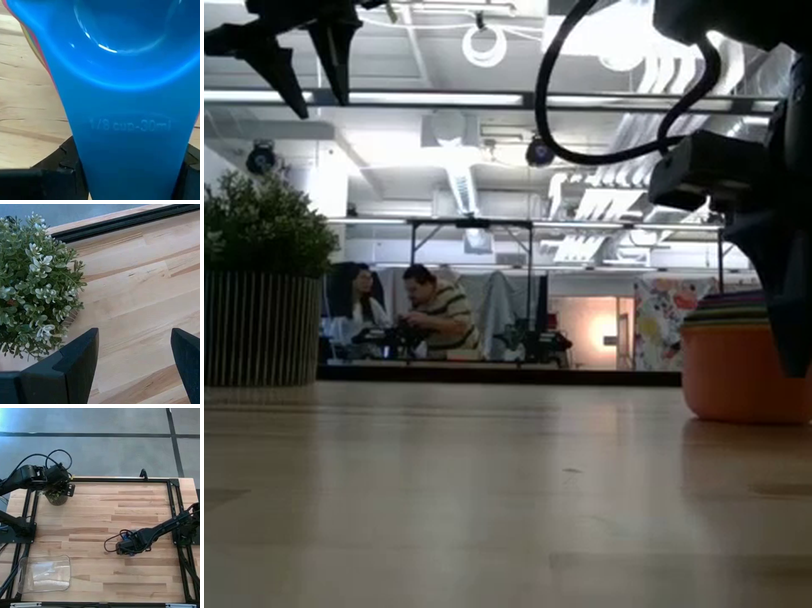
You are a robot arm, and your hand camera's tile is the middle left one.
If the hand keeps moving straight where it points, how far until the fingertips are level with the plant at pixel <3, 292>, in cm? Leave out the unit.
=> 5
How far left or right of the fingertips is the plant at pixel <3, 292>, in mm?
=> 112 left
